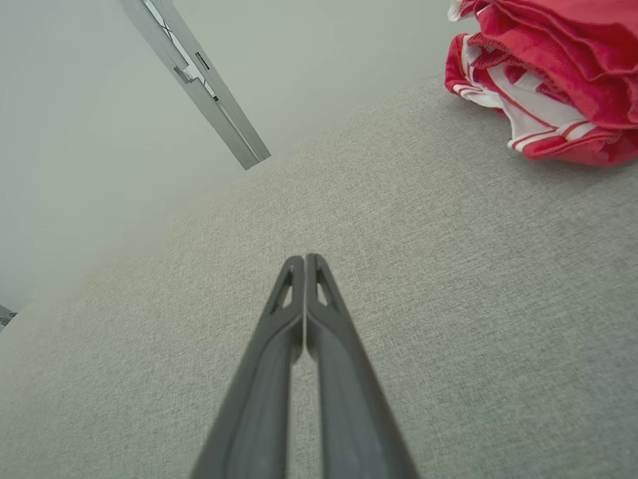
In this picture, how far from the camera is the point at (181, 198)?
80.8 centimetres
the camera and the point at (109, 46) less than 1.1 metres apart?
Yes
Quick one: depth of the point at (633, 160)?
19.7 centimetres
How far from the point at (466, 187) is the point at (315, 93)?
53.8 centimetres
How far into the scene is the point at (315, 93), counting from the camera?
68.9 centimetres
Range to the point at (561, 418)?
14.3 centimetres
